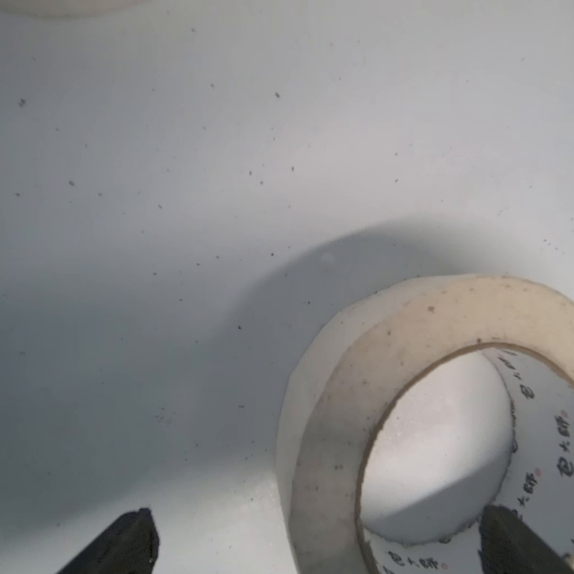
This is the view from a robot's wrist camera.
1. how much to nudge the hand left or right for the cream-beige masking-tape roll located at column 559, row 433
Right 8 cm
2. Along the approach vector, what's the offset from the TCP to the cream-beige masking-tape roll located at column 559, row 433?
3 cm
